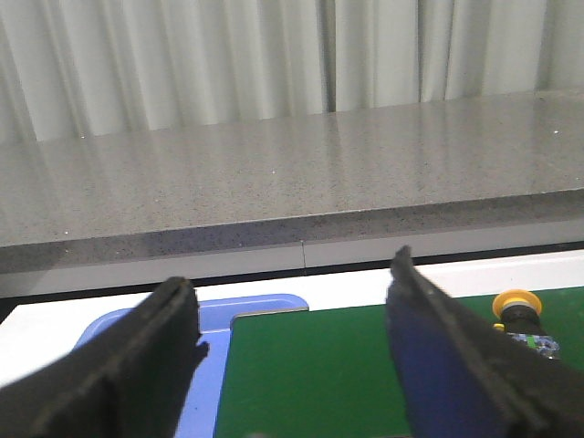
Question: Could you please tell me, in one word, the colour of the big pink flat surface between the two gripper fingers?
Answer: Green

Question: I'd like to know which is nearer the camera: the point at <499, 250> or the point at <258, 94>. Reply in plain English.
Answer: Of the point at <499, 250> and the point at <258, 94>, the lower depth value goes to the point at <499, 250>.

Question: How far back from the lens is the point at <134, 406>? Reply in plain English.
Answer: The z-distance from the camera to the point at <134, 406> is 8.2 centimeters.

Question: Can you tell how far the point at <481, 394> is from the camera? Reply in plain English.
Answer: The point at <481, 394> lies at roughly 7.3 centimeters from the camera.

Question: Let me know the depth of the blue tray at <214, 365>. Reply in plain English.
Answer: From where the picture was taken, the blue tray at <214, 365> is about 49.2 centimeters away.

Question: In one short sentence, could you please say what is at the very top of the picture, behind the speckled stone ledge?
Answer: It looks like a pale grey curtain or blind with vertical folds.

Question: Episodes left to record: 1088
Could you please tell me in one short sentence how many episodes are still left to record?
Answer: There are 1088 episodes left to record.

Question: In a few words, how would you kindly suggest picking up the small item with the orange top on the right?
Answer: Grip it gently by its sides.

